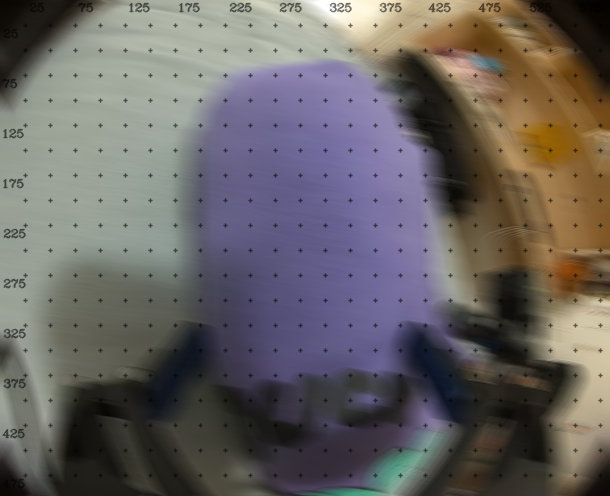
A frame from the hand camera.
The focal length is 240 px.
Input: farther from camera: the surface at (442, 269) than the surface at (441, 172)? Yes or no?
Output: no
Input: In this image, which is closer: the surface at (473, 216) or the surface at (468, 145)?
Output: the surface at (468, 145)
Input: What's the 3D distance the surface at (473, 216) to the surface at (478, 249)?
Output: 15.8 centimetres
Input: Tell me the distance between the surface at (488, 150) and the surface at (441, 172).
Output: 28.4 centimetres
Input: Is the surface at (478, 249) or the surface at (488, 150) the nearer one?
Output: the surface at (488, 150)
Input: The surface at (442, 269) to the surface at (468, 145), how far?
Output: 81.5 centimetres
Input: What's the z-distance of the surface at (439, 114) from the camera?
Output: 67.4 centimetres
